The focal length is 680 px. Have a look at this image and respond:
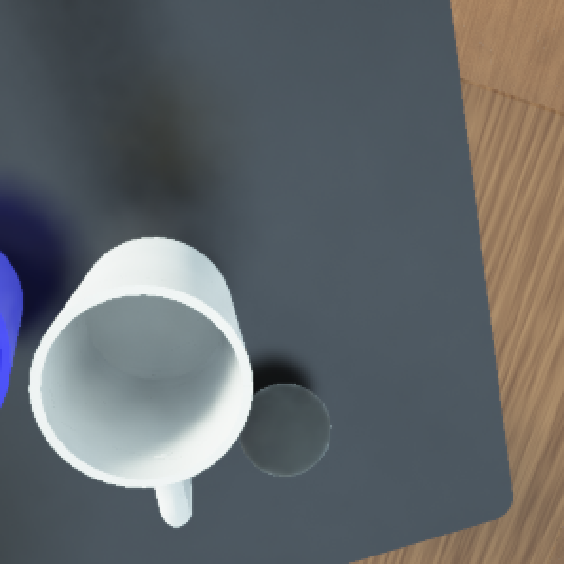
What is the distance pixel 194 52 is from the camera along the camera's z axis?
294mm

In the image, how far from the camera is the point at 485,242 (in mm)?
328

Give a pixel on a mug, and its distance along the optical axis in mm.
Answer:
(145, 373), 314 mm

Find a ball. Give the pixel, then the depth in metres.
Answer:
(285, 430), 0.289 metres

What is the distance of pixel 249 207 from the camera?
0.309m

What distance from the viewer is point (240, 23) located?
29.4 cm

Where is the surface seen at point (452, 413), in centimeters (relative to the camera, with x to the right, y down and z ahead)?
(8.9, 6.8, 34.4)

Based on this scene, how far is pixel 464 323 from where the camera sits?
0.334 meters

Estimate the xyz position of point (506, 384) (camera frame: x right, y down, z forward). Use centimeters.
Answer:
(11.8, 5.4, 34.5)

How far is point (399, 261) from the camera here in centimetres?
32.3

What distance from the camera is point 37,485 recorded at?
32.2 centimetres

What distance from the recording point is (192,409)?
0.270 meters
